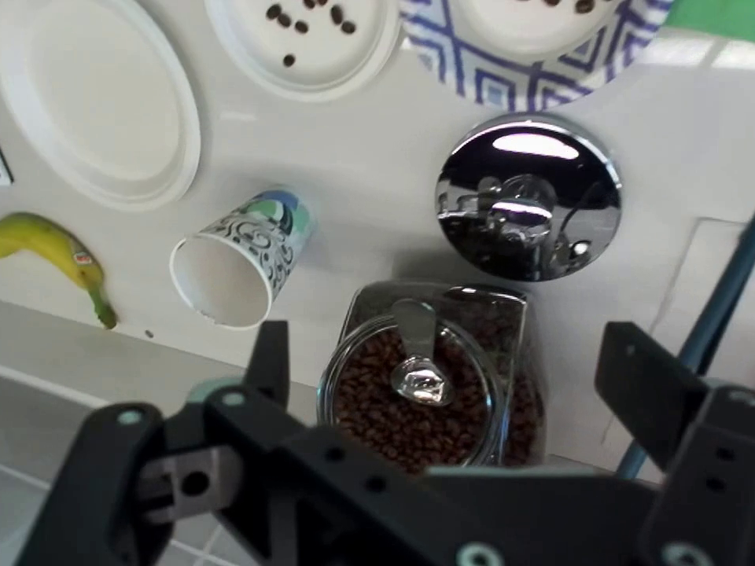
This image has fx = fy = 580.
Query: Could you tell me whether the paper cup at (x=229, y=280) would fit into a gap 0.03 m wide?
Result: nope
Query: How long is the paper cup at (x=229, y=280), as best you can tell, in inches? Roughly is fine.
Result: roughly 5 in
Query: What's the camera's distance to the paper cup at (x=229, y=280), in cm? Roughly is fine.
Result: roughly 46 cm
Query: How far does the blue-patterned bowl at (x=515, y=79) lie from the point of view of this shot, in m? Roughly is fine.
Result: roughly 0.36 m
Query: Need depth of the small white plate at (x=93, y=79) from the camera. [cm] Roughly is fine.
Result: roughly 52 cm
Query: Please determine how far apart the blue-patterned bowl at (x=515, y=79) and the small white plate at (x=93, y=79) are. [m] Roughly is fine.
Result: roughly 0.37 m
